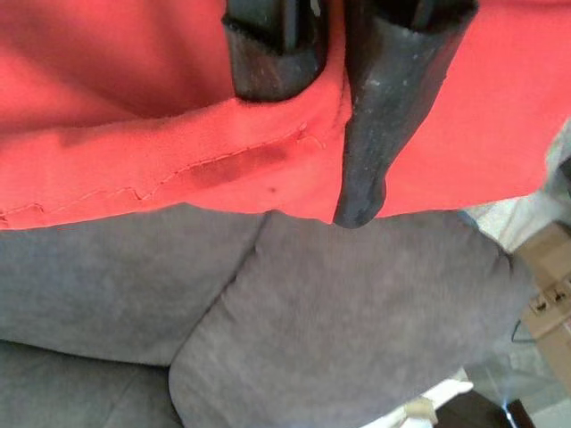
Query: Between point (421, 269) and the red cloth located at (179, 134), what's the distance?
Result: roughly 28.8cm
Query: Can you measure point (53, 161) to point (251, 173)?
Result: roughly 4.3cm
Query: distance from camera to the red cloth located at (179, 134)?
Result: roughly 6.0cm
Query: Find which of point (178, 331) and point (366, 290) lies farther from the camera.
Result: point (178, 331)
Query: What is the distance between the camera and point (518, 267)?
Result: roughly 33.6cm
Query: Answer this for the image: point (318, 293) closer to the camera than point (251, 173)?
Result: no
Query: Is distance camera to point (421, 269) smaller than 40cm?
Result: yes
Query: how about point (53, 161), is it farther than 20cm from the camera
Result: no
